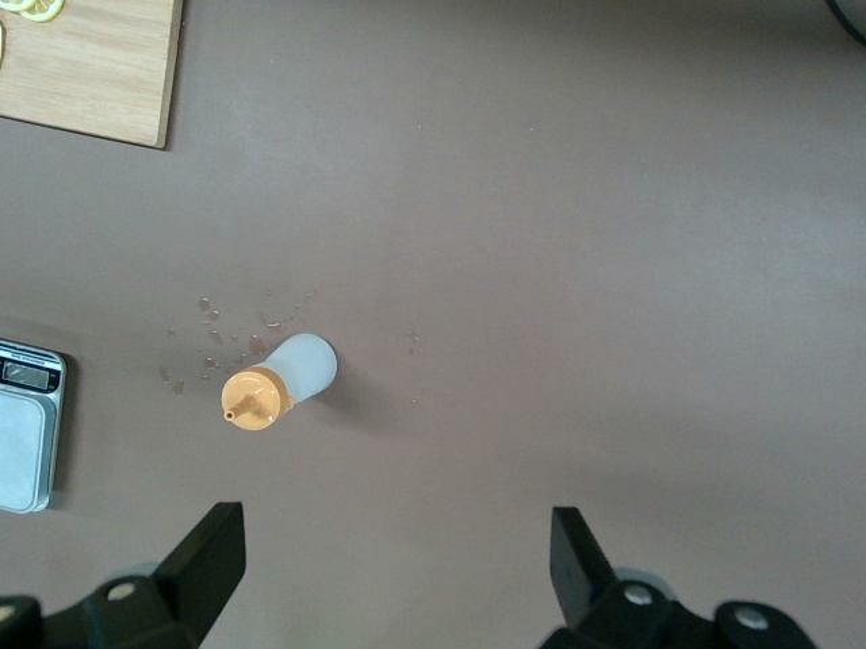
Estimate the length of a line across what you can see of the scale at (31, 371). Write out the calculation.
Real size ≈ 19.5 cm
Edge pixels: (33, 348), (33, 510)
Apparent size = 510 − 348 = 162 px
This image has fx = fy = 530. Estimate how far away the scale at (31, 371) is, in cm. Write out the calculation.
Depth = focal length × real size ÷ apparent size = 530 × 19.5 ÷ 162 = 63.8 cm
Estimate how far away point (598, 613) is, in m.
0.101
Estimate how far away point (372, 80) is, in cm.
55.8
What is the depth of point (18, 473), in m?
0.613
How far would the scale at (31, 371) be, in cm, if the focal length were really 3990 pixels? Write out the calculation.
Depth = focal length × real size ÷ apparent size = 3990 × 19.5 ÷ 162 = 480.3 cm
